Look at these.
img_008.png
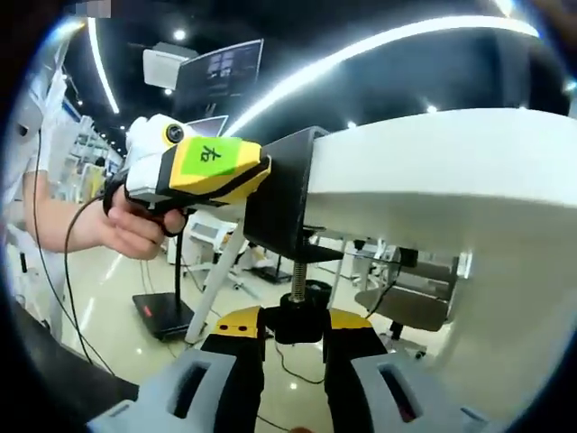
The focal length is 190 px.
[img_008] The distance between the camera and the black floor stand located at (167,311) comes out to 755 mm.
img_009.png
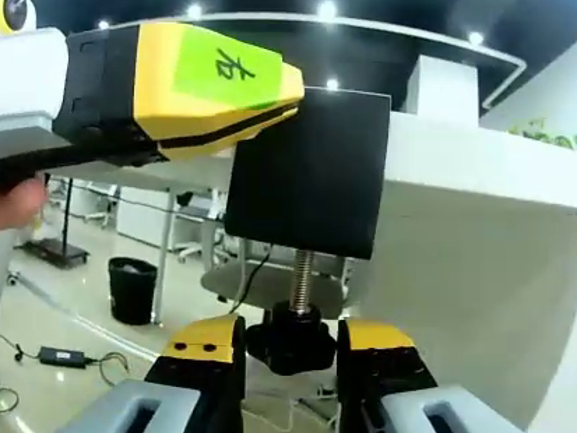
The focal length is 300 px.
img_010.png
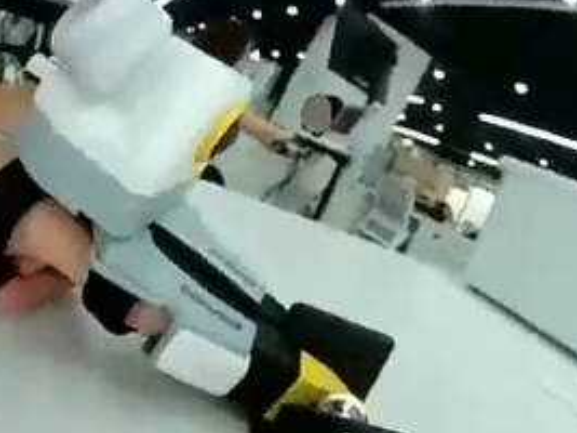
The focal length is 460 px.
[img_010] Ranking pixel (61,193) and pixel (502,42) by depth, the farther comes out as pixel (502,42).
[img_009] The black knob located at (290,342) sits 98 mm from the camera.
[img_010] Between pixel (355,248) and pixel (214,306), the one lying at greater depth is pixel (355,248).
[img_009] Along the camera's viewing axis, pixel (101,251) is 1925 mm out.
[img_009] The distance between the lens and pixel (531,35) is 2095 mm.
